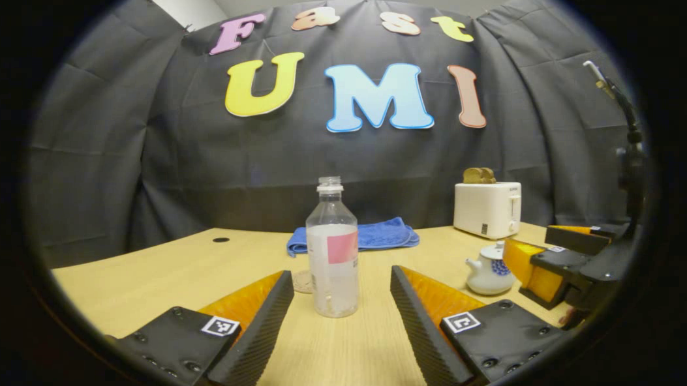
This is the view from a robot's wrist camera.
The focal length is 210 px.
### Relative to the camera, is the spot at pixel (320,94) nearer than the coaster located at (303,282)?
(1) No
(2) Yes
(1)

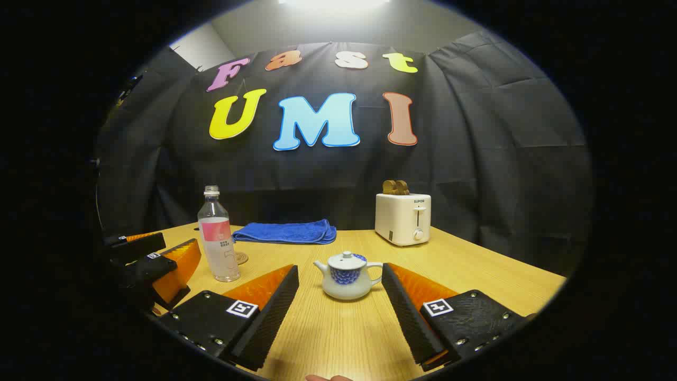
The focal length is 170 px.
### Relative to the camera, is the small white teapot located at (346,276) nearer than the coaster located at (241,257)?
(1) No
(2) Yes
(2)

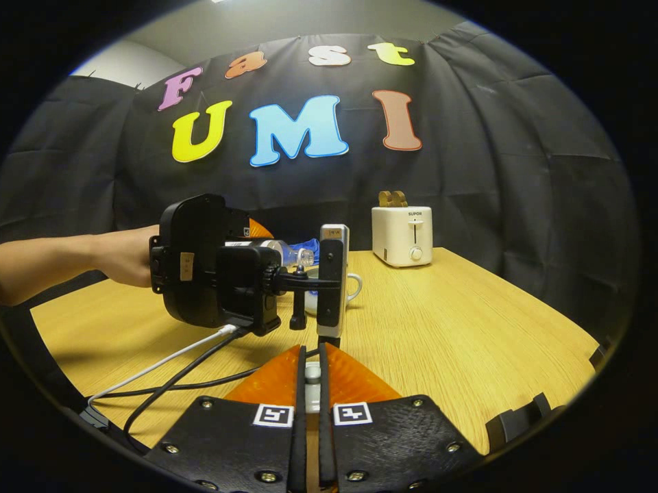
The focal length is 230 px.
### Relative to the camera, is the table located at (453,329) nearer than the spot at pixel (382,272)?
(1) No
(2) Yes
(2)

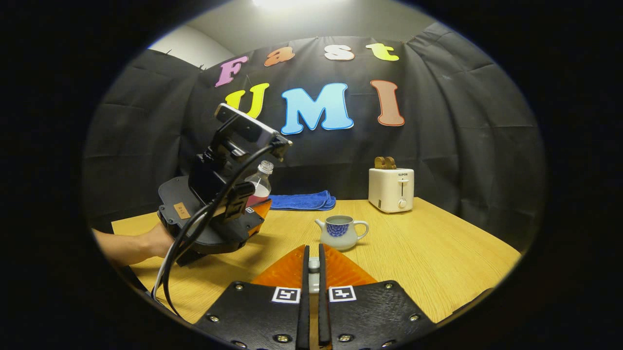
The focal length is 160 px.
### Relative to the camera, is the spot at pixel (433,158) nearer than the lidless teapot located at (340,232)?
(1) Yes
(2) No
(2)

